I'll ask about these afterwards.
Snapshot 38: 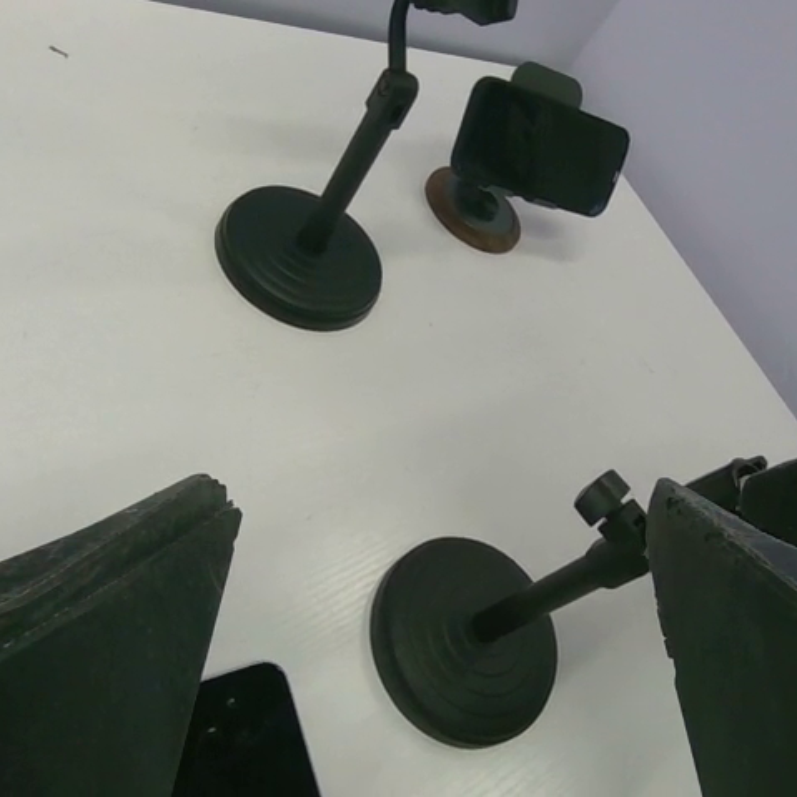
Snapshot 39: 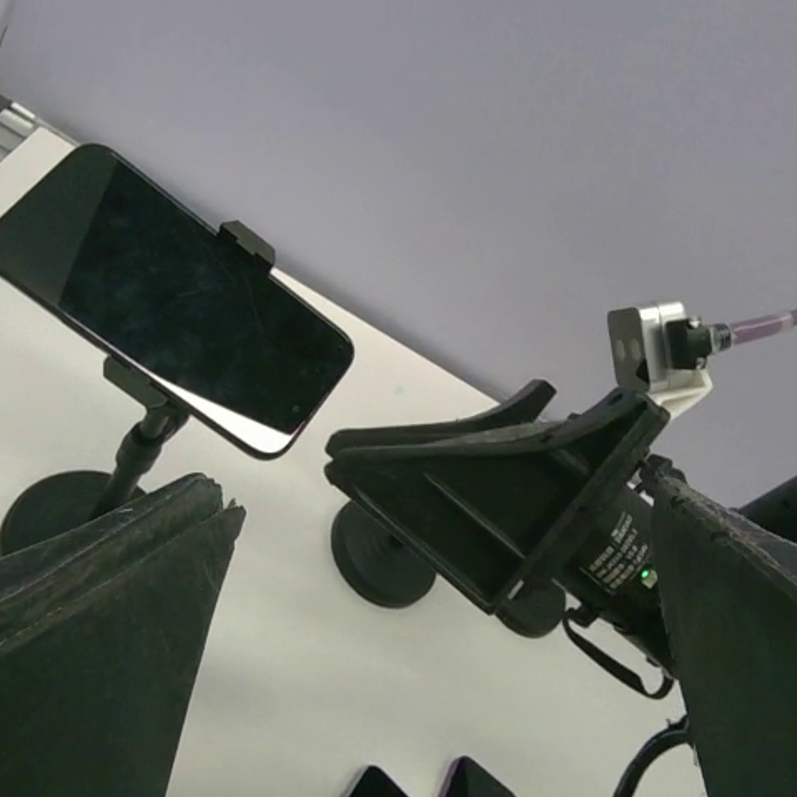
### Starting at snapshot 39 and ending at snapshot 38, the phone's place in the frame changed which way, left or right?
right

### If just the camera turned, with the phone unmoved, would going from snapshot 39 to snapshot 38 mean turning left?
yes

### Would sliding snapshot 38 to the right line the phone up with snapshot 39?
no

